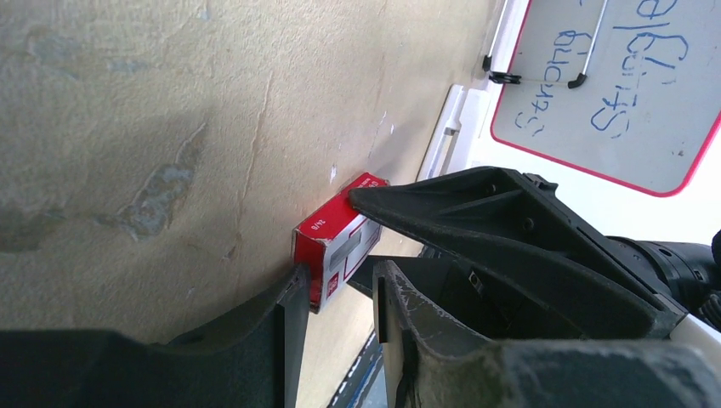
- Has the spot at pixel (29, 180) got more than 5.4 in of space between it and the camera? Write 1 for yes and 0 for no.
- 0
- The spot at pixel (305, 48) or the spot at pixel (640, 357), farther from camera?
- The spot at pixel (305, 48)
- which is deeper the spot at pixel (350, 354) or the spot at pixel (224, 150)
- The spot at pixel (350, 354)
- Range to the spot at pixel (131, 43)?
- 2.5 in
